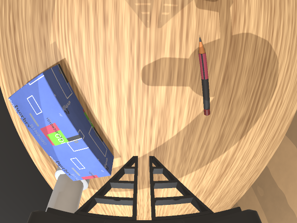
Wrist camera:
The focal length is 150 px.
[request] Quick one: depth of the surface at (x=205, y=180)? (Unit: inches)
[reply] 14.1 inches
[request] Quick one: depth of the box at (x=62, y=125)? (Unit: inches)
[reply] 7.5 inches
[request] Quick one: depth of the pen at (x=204, y=79)? (Unit: inches)
[reply] 8.2 inches
[request] Quick one: depth of the surface at (x=206, y=84)? (Unit: inches)
[reply] 8.3 inches
[request] Quick one: depth of the surface at (x=190, y=57)? (Unit: inches)
[reply] 7.9 inches
